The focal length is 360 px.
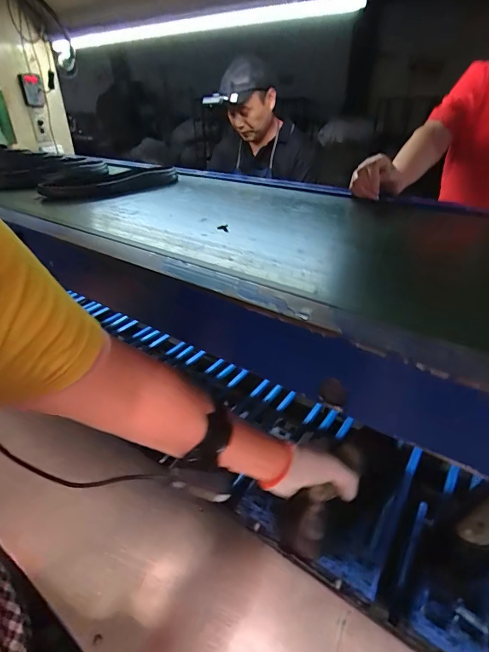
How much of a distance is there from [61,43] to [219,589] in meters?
1.62

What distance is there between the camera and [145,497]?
0.60 meters

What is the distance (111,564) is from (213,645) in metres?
0.18

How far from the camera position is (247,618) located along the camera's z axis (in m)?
0.47

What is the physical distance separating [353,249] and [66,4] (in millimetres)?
1273

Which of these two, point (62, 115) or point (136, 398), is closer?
point (136, 398)

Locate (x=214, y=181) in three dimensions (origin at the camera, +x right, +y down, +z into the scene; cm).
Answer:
(-6.8, -32.5, 79.0)

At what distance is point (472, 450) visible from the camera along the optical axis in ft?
0.82

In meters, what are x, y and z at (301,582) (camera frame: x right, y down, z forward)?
(0.078, 0.348, 0.503)

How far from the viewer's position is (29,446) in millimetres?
656

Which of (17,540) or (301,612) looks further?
(17,540)

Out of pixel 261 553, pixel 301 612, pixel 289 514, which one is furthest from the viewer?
pixel 289 514

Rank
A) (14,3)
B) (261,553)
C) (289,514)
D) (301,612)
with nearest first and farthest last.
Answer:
(301,612) < (261,553) < (289,514) < (14,3)

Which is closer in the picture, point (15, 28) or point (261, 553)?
point (261, 553)

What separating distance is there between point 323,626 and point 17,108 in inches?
68.79

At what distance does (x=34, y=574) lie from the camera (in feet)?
1.70

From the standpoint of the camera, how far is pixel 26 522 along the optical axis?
0.57 meters

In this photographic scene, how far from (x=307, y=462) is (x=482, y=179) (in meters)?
0.90

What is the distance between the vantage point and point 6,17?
1174mm

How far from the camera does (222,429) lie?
0.43 metres

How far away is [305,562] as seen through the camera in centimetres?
55.3

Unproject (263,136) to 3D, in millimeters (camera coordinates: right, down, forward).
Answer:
(66, -673, 1241)

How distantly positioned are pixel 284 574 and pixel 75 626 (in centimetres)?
27.4
